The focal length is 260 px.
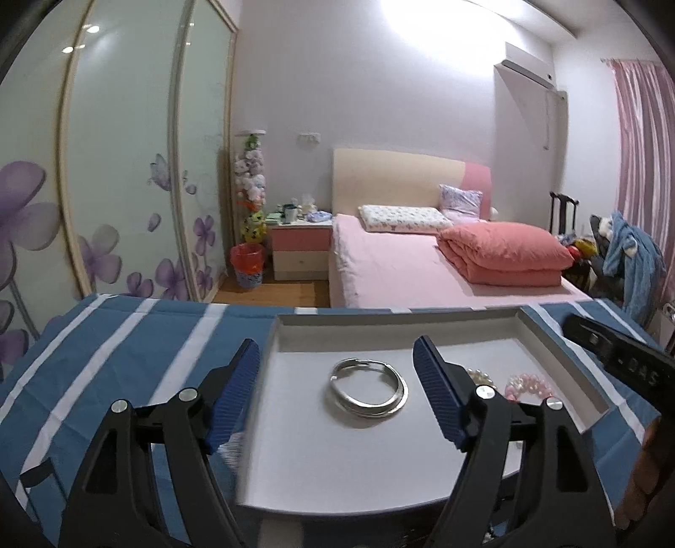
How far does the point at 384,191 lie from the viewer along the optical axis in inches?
81.01

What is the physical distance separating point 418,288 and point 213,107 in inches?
71.95

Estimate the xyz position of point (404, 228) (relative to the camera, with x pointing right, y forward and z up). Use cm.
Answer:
(47.1, 174.9, 31.6)

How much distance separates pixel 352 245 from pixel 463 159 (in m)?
1.493

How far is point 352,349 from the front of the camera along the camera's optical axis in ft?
0.923

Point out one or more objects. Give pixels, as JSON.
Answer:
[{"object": "silver metal bangles", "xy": [368, 393]}]

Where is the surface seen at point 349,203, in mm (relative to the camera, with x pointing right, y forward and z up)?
(108, 2086, 575)

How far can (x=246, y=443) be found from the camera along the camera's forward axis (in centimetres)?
13.7

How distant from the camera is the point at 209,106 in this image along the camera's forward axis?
1397mm

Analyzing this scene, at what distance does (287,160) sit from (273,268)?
90.6cm

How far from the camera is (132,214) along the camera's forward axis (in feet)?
2.835

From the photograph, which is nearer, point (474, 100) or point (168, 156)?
point (168, 156)

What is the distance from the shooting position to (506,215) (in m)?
2.252

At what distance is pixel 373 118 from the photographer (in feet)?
6.146

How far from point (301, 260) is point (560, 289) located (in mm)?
1799

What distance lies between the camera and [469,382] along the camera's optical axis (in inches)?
2.95

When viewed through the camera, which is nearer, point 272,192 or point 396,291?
point 396,291

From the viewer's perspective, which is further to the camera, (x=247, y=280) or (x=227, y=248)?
(x=227, y=248)
